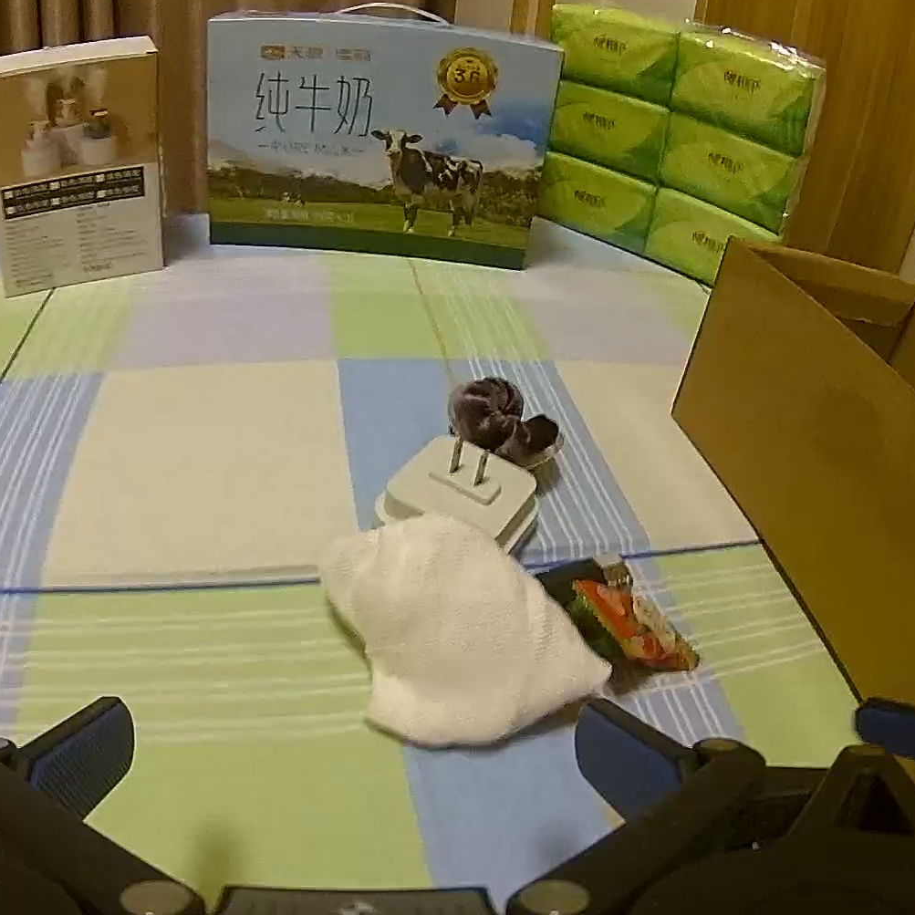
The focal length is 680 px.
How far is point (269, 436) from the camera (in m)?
0.35
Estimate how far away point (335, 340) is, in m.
0.43
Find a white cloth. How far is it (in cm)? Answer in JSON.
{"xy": [473, 652], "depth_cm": 22.7}
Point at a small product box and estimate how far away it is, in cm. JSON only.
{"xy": [67, 117], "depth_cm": 37.4}
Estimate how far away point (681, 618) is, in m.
0.29
